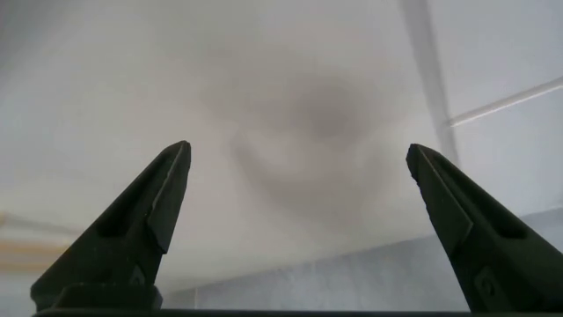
The spot at pixel (438, 298) sits 595 mm from the camera.
